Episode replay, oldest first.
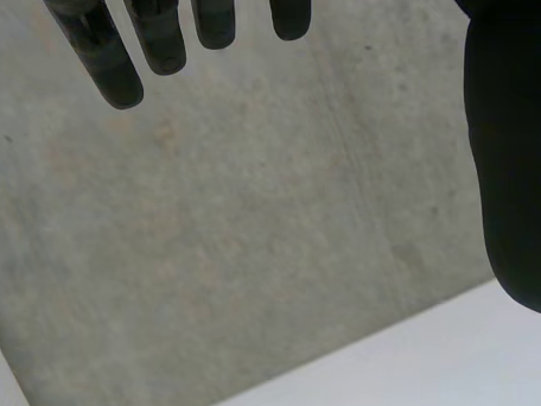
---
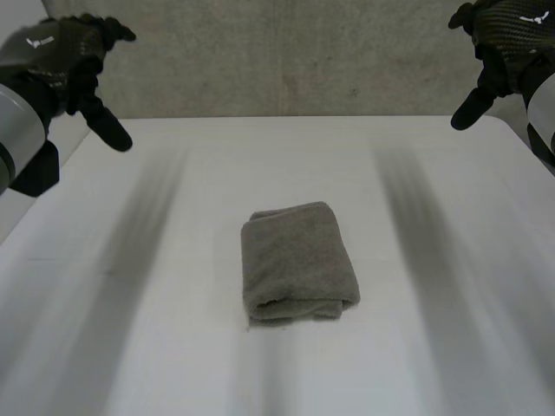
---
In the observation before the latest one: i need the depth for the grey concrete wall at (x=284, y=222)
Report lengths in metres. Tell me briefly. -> The camera is separated from the grey concrete wall at (x=284, y=222) by 0.709 metres.
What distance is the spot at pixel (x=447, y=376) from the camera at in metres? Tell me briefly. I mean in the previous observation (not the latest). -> The z-distance from the camera to the spot at pixel (x=447, y=376) is 0.552 metres.
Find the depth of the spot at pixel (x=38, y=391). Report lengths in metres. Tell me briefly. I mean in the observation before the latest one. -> Seen from the camera, the spot at pixel (x=38, y=391) lies at a depth of 0.690 metres.
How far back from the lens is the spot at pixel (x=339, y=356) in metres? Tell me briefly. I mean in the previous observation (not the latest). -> Seen from the camera, the spot at pixel (x=339, y=356) lies at a depth of 0.710 metres.
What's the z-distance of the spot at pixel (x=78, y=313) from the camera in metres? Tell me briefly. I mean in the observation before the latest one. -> Looking through the camera, the spot at pixel (x=78, y=313) is about 0.686 metres away.
